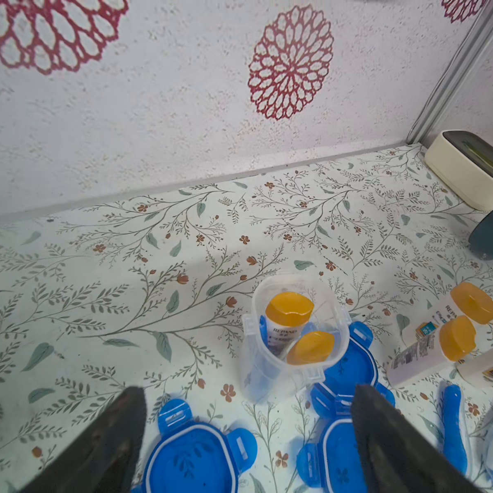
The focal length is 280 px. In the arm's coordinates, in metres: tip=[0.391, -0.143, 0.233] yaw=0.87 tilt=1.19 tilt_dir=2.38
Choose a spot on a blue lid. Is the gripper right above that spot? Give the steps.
Blue lid: at (199, 459)
Spot straight below the gripper: (221, 465)
Offset right in the picture ≈ -0.021 m
Offset up in the picture ≈ 0.005 m
Picture right, in the arm's axes = (cos(yaw), sin(yaw)) = (cos(0.87), sin(0.87)) = (0.645, 0.764)
Picture up, in the arm's axes = (-sin(yaw), cos(yaw)) = (-0.764, 0.645)
Move = offset right * picture right + offset up * picture up = -0.021 * (0.645, 0.764) + 0.005 * (-0.764, 0.645) = (-0.017, -0.013) m
Target = tip + move = (0.391, -0.143) + (-0.017, -0.013) = (0.374, -0.156) m
Distance to move = sqrt((-0.017)^2 + (-0.013)^2) = 0.021 m
Lined up (within 0.02 m)? 0.021 >= 0.02, so no
